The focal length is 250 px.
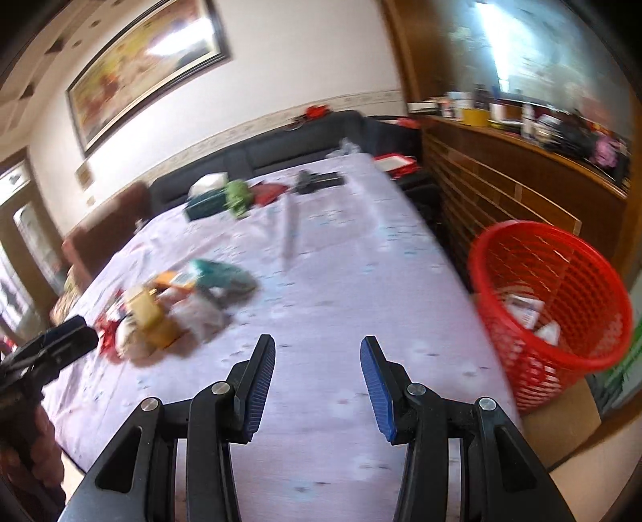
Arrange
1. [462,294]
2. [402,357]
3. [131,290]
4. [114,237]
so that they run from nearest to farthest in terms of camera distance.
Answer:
[402,357] → [462,294] → [131,290] → [114,237]

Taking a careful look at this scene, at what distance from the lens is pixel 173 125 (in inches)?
58.95

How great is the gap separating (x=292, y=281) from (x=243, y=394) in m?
0.233

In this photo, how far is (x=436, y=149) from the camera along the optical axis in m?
0.901

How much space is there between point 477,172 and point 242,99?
165.9cm

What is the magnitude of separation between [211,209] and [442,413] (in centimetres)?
65.9

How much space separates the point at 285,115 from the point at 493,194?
1.530 m

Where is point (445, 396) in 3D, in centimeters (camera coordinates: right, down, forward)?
(9.5, 8.8, 14.8)

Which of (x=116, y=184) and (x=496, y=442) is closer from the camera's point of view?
(x=496, y=442)

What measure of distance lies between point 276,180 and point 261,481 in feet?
2.339

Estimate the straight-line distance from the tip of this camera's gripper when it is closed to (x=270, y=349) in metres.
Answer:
0.030

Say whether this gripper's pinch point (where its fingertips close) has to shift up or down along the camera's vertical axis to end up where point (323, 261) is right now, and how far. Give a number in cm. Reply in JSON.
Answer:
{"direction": "up", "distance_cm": 5.8}

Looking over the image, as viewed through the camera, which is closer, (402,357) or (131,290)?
(402,357)

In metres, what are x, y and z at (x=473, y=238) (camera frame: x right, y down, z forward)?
(0.570, -0.142, 0.760)

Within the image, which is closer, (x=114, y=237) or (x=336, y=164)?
(x=336, y=164)

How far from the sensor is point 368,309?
0.782 feet

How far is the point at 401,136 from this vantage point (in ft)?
3.692

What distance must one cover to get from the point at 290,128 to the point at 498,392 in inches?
67.57

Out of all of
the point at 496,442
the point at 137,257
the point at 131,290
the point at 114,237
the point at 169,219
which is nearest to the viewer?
the point at 496,442

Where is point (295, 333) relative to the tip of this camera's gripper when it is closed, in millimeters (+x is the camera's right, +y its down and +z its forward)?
(-22, 19, 111)

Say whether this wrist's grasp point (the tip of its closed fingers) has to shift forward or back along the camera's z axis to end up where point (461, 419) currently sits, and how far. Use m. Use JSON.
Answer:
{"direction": "back", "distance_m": 0.069}

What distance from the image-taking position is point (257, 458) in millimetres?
148

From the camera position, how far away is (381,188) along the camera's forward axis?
456mm

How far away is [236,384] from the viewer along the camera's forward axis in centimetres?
8.1

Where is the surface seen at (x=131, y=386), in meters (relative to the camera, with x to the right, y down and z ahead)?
(-0.234, 0.137, 0.222)

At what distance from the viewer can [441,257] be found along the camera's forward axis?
26.9cm

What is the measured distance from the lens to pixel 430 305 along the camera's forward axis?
0.719ft
